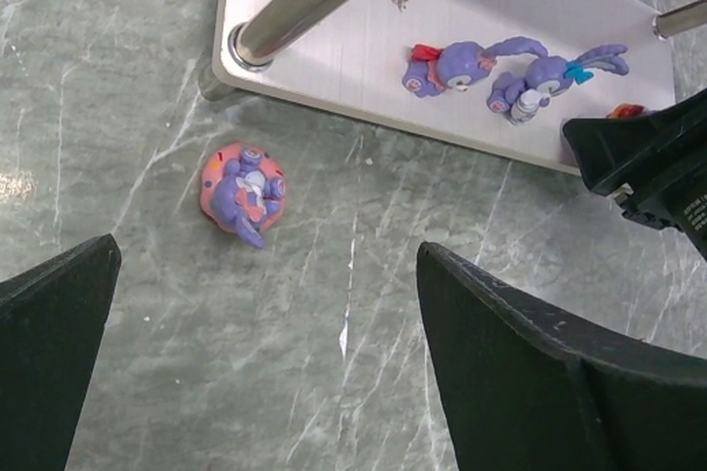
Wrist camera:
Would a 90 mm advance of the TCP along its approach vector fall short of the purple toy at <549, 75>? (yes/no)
Yes
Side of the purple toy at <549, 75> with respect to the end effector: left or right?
Right
